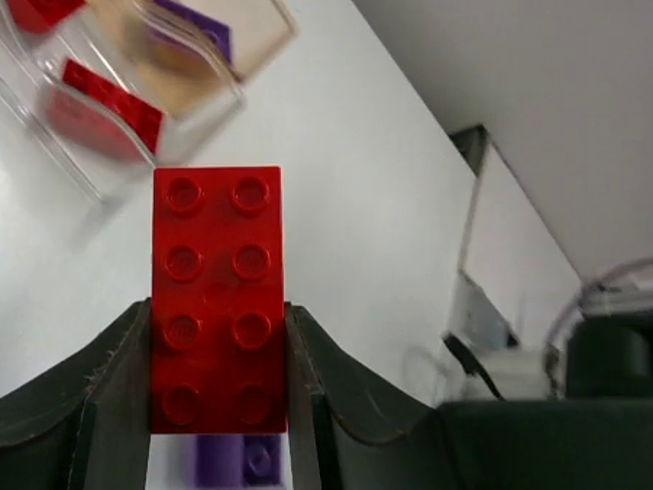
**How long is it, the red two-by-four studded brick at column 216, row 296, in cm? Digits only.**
6.1

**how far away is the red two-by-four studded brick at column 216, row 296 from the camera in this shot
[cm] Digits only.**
13.0

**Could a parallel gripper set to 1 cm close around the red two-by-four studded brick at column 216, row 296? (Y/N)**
N

